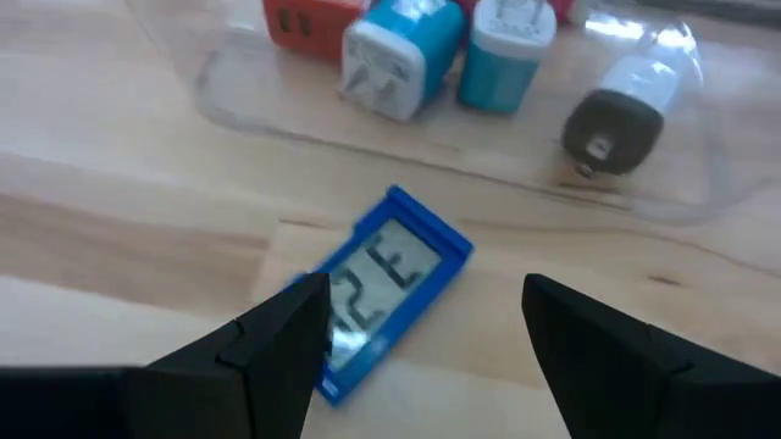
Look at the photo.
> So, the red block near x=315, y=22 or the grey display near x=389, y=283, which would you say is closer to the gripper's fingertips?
the grey display
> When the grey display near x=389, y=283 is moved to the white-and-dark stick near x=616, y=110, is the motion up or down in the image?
up
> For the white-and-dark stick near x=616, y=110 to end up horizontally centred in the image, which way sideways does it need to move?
left
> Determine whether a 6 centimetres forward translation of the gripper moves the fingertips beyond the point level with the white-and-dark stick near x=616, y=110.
yep
